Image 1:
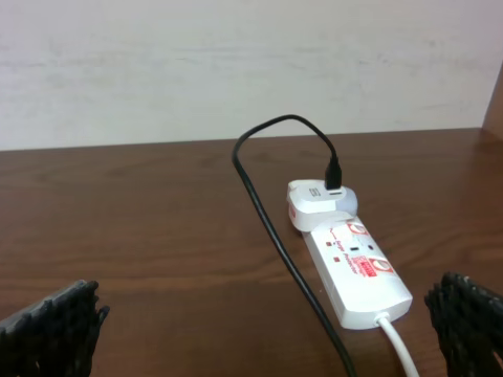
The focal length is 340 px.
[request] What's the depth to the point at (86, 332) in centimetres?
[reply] 9.2 centimetres
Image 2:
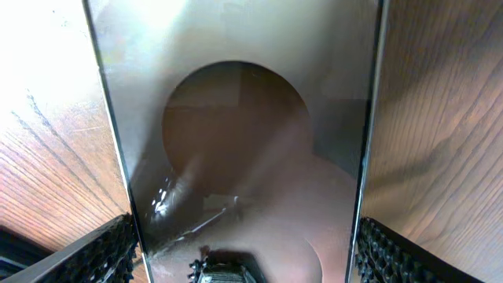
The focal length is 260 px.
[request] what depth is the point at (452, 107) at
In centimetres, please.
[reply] 16.9 centimetres
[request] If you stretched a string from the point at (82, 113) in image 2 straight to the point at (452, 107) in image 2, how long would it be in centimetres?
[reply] 23.8 centimetres
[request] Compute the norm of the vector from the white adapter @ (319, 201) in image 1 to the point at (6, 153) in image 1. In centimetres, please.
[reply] 53.1 centimetres
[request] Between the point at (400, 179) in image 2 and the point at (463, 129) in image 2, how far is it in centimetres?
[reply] 6.3 centimetres
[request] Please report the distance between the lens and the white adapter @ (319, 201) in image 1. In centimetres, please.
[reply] 36.5 centimetres
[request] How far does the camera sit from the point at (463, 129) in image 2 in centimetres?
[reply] 18.5 centimetres
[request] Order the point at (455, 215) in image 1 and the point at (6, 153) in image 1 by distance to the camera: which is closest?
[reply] The point at (455, 215) in image 1
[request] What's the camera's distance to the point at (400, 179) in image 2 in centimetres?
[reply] 22.5 centimetres
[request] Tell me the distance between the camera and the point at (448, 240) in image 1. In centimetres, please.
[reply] 37.1 centimetres
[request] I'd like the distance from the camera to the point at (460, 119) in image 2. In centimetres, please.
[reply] 17.8 centimetres
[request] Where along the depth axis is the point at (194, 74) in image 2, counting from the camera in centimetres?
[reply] 13.2 centimetres
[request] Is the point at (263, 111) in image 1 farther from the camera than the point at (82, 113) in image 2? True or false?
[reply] True
